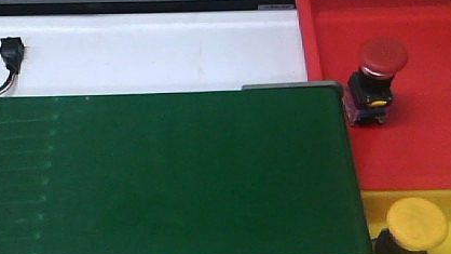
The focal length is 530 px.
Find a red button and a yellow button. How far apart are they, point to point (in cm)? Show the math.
Red button: at (382, 55), depth ≈ 42.4 cm
Yellow button: at (418, 224), depth ≈ 34.5 cm
Gap in the image plane ≈ 12.7 cm
Depth gap = 42.4 − 34.5 = 7.9 cm
Total distance = √(gap in the image plane² + depth gap²) = √(12.7² + 7.9²) = 15.0 cm
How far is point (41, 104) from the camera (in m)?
0.423
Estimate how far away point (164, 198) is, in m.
0.374
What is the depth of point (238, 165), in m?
0.385
